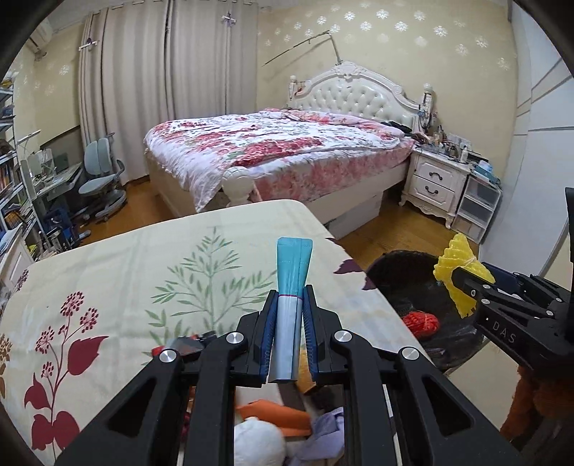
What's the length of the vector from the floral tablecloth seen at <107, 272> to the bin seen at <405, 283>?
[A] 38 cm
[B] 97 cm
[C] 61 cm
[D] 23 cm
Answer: C
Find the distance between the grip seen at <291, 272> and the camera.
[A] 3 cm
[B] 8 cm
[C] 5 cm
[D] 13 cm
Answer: D
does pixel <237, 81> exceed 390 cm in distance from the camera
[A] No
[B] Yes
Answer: A
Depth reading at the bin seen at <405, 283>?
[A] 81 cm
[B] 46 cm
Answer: B
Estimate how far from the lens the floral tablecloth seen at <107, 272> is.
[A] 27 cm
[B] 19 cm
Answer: A
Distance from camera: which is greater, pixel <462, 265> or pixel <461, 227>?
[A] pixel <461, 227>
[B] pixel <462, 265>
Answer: A
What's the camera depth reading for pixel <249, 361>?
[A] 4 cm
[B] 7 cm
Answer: B
